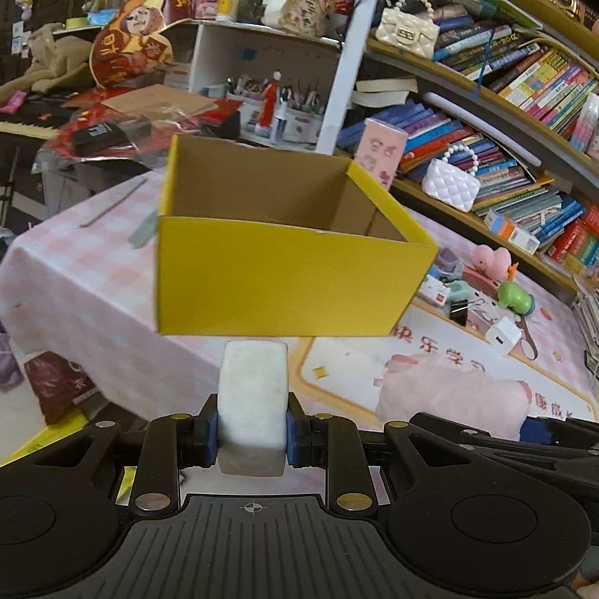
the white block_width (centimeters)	2.6
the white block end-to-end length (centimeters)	5.7
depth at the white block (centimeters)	12.8
